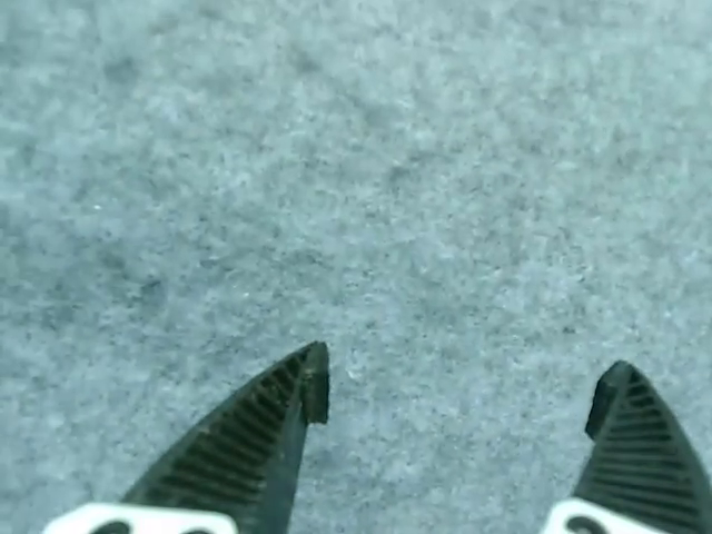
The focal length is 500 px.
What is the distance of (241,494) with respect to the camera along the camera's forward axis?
0.266ft

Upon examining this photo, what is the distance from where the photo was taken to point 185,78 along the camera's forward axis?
133 millimetres

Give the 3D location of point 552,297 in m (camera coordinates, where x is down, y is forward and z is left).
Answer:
(0.009, 0.146, -0.053)

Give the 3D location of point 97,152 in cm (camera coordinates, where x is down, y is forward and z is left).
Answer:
(-3.0, 13.0, 7.0)

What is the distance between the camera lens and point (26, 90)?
128 millimetres

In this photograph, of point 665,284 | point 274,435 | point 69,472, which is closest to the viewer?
point 274,435

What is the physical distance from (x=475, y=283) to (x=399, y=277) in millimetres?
22

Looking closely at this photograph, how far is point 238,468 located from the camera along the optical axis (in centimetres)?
8.6

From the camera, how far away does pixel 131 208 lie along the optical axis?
0.131 metres

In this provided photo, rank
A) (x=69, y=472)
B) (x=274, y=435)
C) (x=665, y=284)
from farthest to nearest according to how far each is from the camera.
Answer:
(x=665, y=284) → (x=69, y=472) → (x=274, y=435)

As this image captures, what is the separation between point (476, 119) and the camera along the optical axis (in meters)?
0.144

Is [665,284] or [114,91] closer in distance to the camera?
[114,91]

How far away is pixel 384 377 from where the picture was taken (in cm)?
13.9

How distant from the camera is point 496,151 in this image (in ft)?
0.474

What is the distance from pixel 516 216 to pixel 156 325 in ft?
0.340

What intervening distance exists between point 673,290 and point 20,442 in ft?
0.606

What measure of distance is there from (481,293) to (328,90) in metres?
0.071

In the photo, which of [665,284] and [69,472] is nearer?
[69,472]

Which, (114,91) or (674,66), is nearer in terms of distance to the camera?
(114,91)

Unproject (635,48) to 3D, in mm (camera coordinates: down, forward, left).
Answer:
(-66, 152, -81)

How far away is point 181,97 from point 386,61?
0.056 metres

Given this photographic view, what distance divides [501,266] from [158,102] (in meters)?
0.103

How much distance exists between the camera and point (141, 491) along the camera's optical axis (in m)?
0.080
